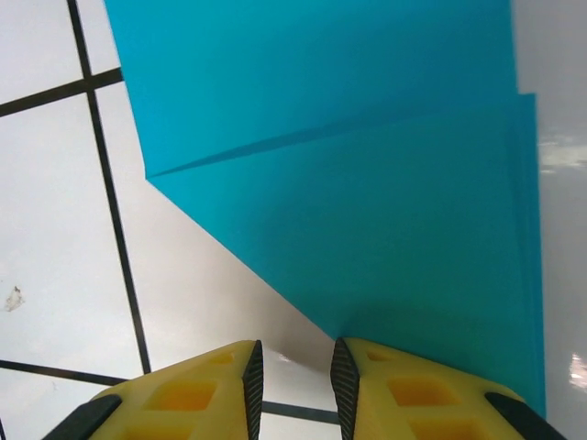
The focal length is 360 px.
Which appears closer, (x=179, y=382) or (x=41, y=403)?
(x=179, y=382)

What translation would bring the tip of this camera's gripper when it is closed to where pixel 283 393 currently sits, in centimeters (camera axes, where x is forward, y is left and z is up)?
(1.0, 0.5, -1.4)

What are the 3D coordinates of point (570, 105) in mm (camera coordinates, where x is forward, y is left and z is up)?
(66, -51, 22)

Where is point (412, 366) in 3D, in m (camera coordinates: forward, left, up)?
(0.073, -0.024, -0.029)

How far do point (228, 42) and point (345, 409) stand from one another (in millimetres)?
94

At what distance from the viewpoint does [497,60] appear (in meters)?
0.069

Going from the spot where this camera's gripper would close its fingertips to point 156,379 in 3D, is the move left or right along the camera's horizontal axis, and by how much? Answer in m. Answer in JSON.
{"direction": "left", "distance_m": 0.029}

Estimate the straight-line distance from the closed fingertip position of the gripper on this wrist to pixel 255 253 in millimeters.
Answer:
30

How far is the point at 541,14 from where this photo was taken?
6.5 cm

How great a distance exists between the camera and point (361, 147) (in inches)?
3.22

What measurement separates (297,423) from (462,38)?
10.4cm

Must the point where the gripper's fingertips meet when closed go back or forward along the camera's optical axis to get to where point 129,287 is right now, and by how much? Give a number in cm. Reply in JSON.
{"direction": "forward", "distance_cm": 2.5}

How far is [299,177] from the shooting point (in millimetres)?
89

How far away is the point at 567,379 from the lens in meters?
0.075

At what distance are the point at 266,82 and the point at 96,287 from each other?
0.299ft

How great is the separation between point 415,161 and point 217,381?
60 mm

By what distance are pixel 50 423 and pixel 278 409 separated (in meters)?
0.113

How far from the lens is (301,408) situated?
10.2cm

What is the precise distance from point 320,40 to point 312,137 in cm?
2.1

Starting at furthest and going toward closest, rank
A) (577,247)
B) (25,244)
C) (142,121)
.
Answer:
1. (25,244)
2. (142,121)
3. (577,247)

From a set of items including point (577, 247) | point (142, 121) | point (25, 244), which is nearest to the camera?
point (577, 247)

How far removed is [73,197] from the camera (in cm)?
12.0

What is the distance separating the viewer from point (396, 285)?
3.34 inches

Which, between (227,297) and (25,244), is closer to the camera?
(227,297)

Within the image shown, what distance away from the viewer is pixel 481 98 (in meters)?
0.071

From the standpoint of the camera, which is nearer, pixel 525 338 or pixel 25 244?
pixel 525 338

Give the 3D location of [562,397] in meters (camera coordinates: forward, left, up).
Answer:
(0.076, -0.057, -0.037)
